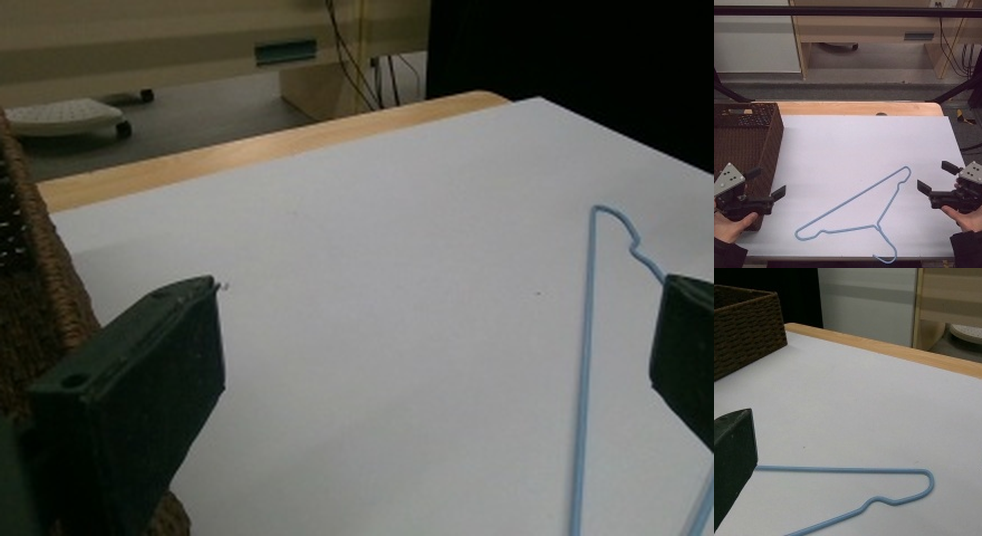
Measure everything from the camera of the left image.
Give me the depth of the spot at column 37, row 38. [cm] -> 112.9 centimetres.
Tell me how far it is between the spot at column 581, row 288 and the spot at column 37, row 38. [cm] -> 129.8 centimetres.
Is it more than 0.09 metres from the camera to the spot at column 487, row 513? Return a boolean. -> True
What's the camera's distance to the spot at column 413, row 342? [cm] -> 30.7 centimetres.
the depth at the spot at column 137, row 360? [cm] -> 6.7 centimetres.
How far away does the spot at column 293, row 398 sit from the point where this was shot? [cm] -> 27.0 centimetres.
